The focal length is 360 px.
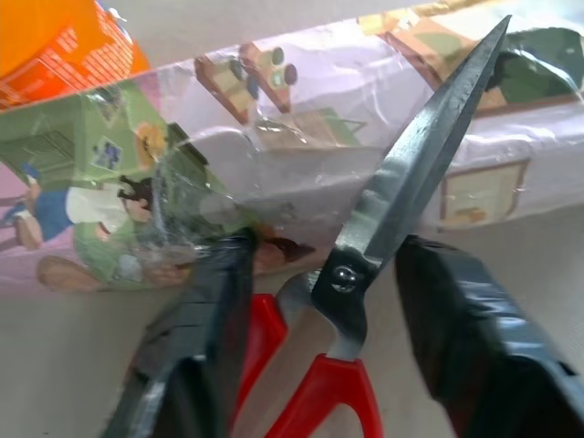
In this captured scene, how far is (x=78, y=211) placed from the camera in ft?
0.35

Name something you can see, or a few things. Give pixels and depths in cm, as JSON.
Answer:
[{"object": "scissors", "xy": [384, 228], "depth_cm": 8.8}]

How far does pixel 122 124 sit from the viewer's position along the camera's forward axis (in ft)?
0.36

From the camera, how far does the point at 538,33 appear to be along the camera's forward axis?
8.6 cm

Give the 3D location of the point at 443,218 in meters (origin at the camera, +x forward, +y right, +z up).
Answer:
(0.101, 0.044, 0.000)

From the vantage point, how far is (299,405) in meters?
0.10

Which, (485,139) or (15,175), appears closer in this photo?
(485,139)

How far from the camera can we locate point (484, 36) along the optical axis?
3.44 inches

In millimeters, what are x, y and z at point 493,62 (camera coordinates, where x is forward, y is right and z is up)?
(85, 49, 37)

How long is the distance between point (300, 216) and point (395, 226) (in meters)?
0.03

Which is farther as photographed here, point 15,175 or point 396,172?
point 15,175

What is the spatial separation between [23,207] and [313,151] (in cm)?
9.2

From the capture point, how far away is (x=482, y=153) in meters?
0.09

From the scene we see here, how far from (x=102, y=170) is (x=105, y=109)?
0.02 metres

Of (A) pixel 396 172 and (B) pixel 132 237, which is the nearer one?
(A) pixel 396 172

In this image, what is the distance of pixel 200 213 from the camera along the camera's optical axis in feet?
0.33

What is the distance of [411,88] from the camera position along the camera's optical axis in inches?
3.50

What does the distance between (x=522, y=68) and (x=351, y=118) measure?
41 mm
